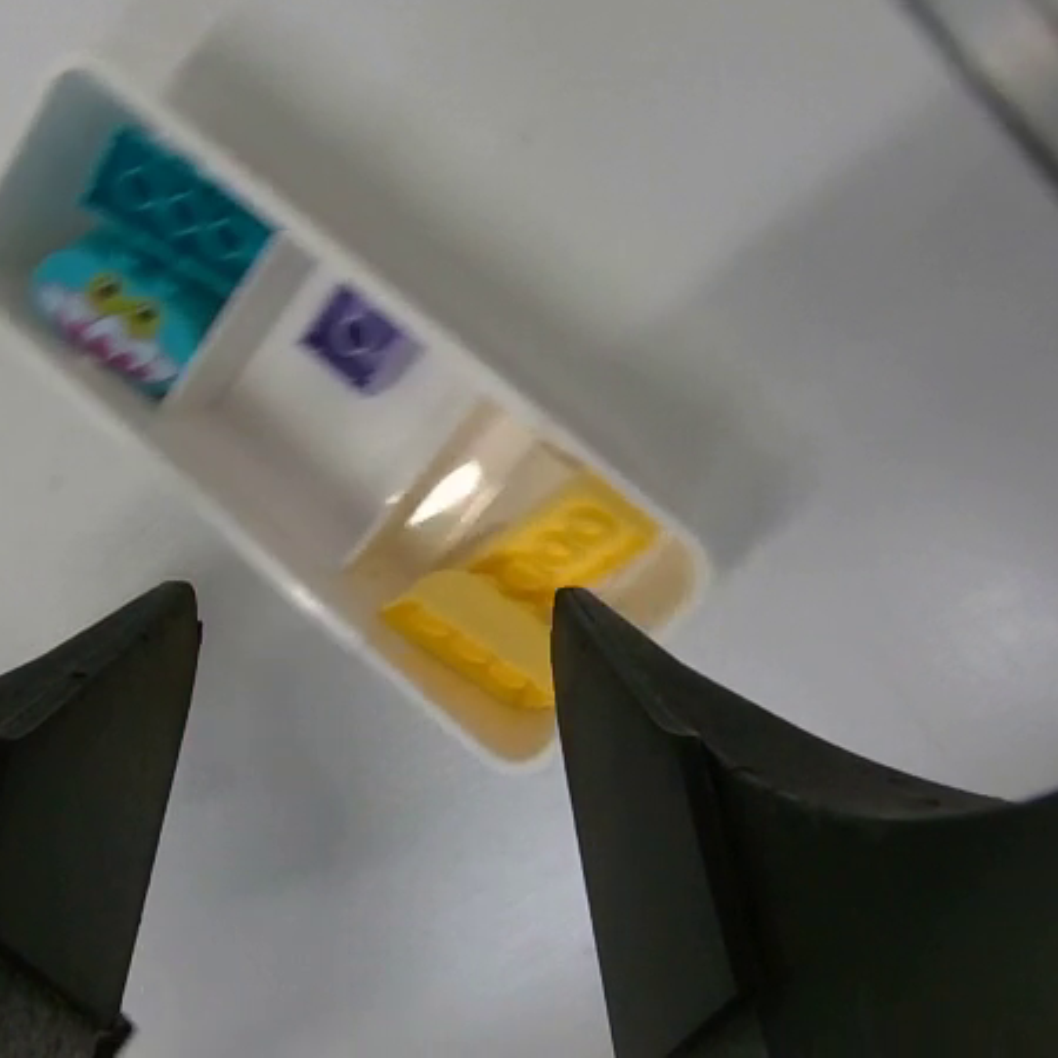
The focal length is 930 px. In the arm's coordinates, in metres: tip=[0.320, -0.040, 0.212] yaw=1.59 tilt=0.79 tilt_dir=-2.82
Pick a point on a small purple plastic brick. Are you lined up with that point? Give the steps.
Small purple plastic brick: at (351, 335)
Where the gripper would land if lowered vertically: (548, 478)
Offset right in the image ~ -0.067 m
Offset up in the image ~ 0.050 m
Image right, in the arm's axes = (cos(yaw), sin(yaw)) = (cos(1.59), sin(1.59)) = (-0.019, 1.000)
Image up, in the arm's axes = (-sin(yaw), cos(yaw)) = (-1.000, -0.019)
Move = offset right * image right + offset up * image up = -0.067 * (-0.019, 1.000) + 0.050 * (-1.000, -0.019) = (-0.049, -0.068) m
Goal = tip + move = (0.320, -0.040) + (-0.049, -0.068) = (0.271, -0.108) m
Distance to move = sqrt((-0.049)**2 + (-0.068)**2) = 0.084 m
Lined up (within 0.02 m)? 0.084 >= 0.02, so no
